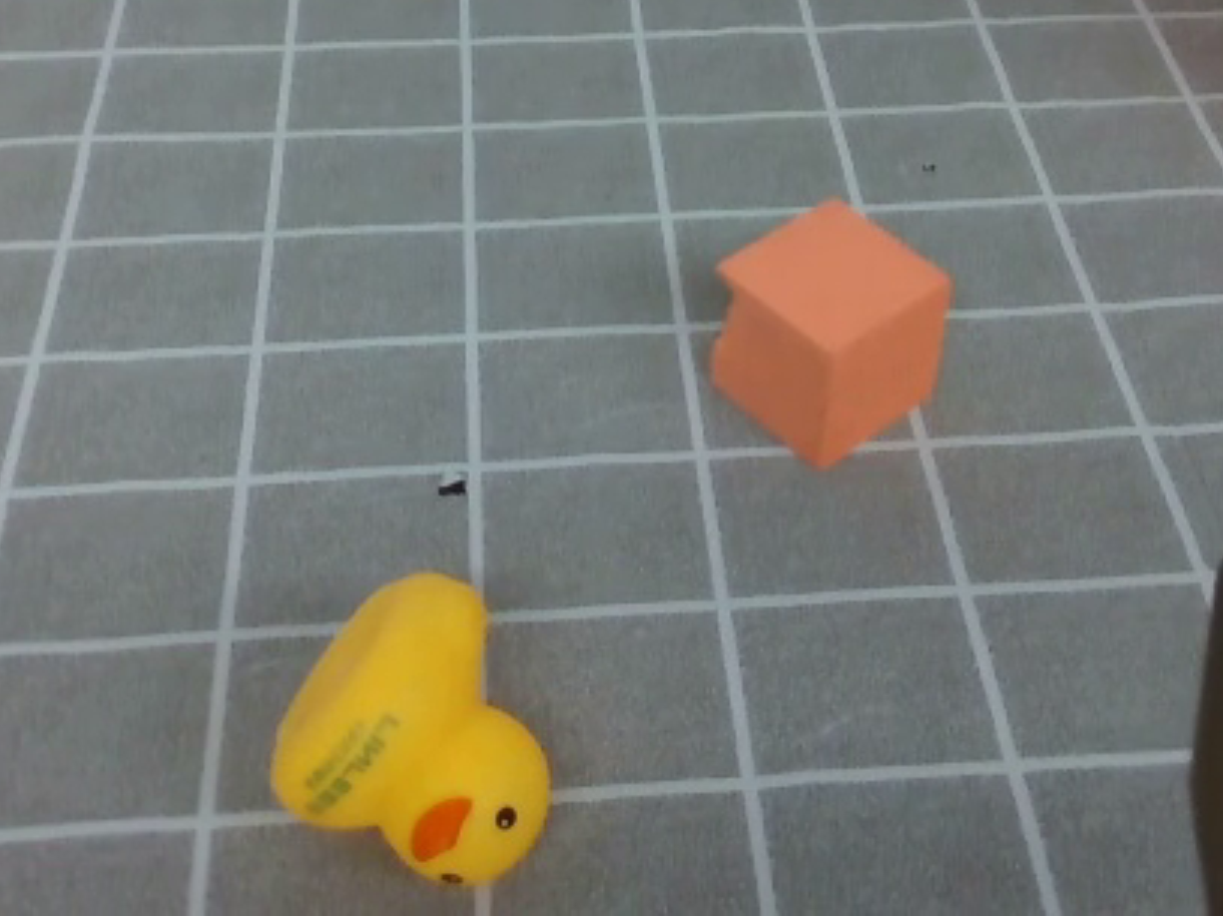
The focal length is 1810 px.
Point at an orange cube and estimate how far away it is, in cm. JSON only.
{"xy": [833, 337], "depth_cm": 38.4}
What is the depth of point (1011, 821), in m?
0.341
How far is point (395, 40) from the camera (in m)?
0.531
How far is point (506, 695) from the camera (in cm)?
36.0
